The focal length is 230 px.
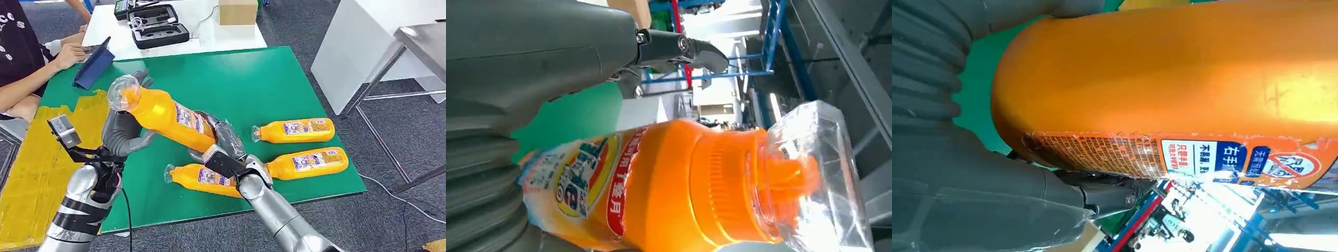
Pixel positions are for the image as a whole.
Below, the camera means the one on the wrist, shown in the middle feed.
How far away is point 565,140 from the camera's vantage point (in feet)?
2.012

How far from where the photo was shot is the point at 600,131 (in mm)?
816
